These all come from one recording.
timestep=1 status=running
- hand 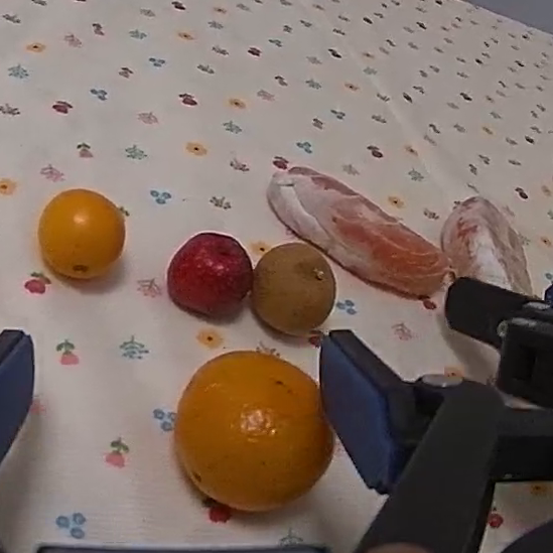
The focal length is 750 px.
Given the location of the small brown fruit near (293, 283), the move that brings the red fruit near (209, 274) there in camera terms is 2.5 centimetres right, 0.3 centimetres down and 0.3 centimetres forward.
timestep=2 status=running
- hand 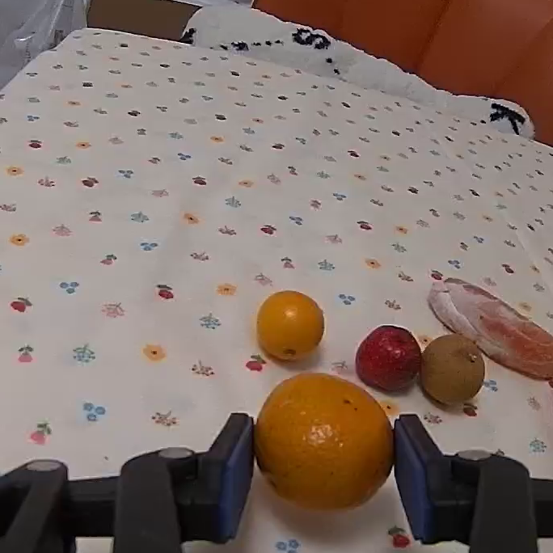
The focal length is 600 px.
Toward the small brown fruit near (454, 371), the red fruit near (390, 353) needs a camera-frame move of 2.4 centimetres right, 0.8 centimetres down and 0.1 centimetres forward.
